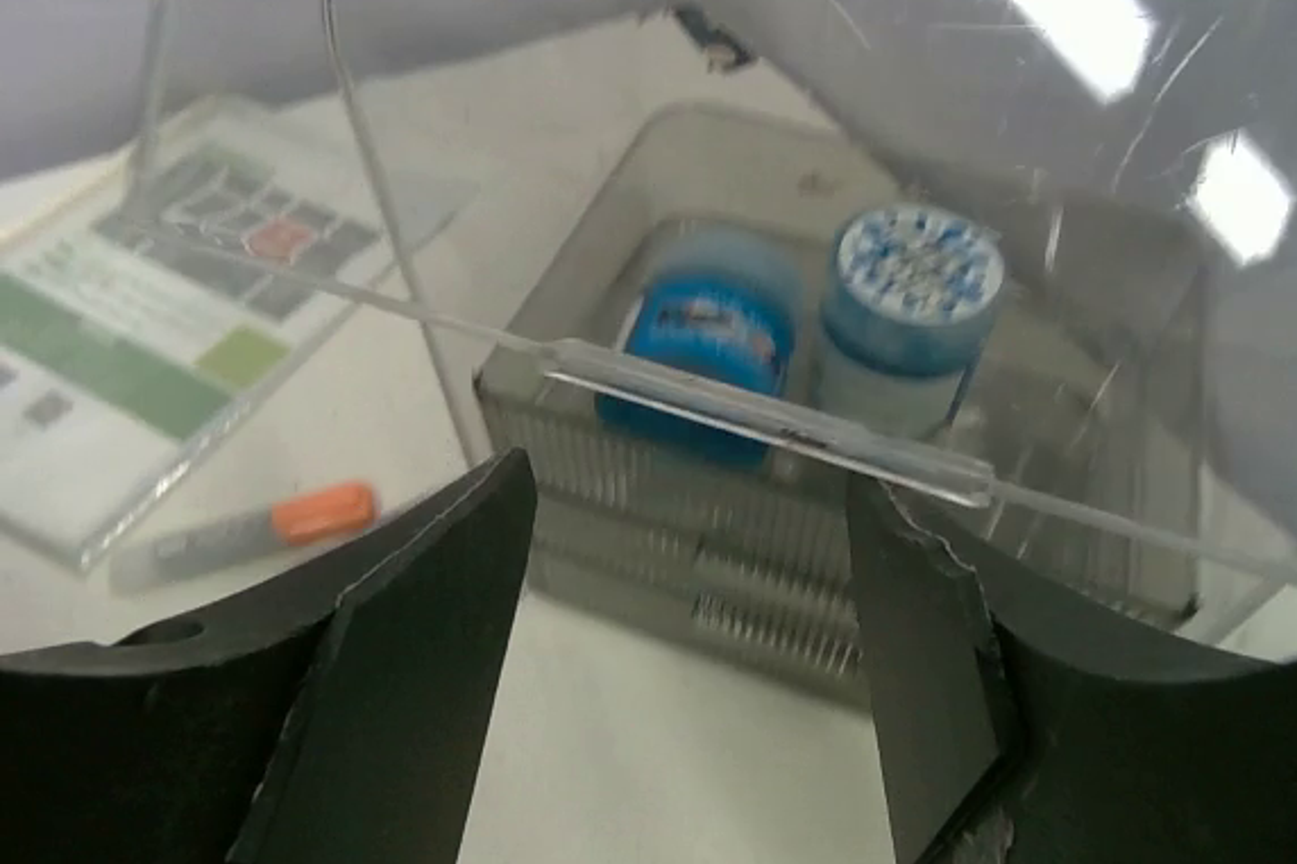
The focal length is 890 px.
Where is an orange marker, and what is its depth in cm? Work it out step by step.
Position in the image: (261, 524)
Opposite edges: (111, 576), (377, 499)
Size in pixels = sqrt((377 - 111)^2 + (576 - 499)^2) = 277 px
Physical size: about 12.7 cm
Depth = focal length * physical size / size in pixels = 890 * 12.7 / 277 = 40.8 cm
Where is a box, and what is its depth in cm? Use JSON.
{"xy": [749, 570], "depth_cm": 33.1}
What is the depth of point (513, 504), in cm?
14.0
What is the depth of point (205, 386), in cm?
49.0
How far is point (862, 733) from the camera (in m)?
0.389
